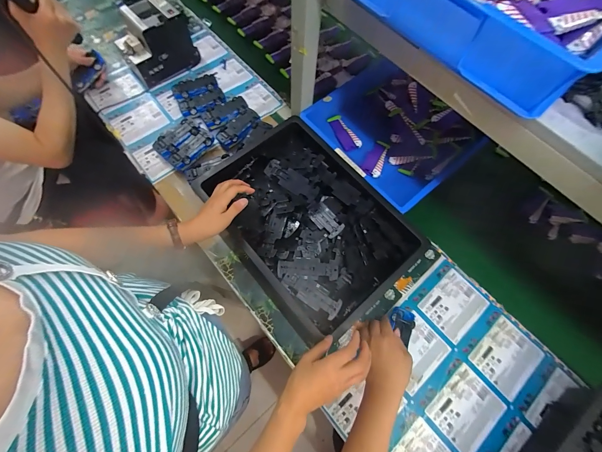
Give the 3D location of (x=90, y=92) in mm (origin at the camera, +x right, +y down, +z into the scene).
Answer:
(-620, -391, 788)

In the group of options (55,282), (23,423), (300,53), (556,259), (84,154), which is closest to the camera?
(23,423)

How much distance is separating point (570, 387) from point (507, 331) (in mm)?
156

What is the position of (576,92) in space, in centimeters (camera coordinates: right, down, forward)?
(37.7, -18.2, 36.6)

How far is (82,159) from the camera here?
3.056ft

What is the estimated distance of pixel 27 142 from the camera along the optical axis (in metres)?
0.629

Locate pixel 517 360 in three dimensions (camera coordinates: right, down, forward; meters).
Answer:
(0.471, 0.293, 0.583)

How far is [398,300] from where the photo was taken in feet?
2.020

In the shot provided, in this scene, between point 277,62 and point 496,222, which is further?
point 277,62

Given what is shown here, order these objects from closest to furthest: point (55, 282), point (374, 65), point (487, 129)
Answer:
point (55, 282)
point (487, 129)
point (374, 65)

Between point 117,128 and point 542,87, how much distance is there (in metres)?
0.913

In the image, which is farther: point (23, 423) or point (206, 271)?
point (206, 271)

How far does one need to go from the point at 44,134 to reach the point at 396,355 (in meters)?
0.920

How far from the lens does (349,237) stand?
60.6 centimetres

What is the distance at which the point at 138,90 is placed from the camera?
0.809 m

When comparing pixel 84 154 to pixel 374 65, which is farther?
pixel 84 154

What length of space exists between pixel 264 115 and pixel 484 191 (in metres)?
0.649

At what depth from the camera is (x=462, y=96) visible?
1.322 feet

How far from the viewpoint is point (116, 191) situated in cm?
100.6

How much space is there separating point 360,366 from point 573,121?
17.93 inches

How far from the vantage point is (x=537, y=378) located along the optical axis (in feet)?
1.875

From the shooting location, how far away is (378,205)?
61.0 cm

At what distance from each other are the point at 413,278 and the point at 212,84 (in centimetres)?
74.5
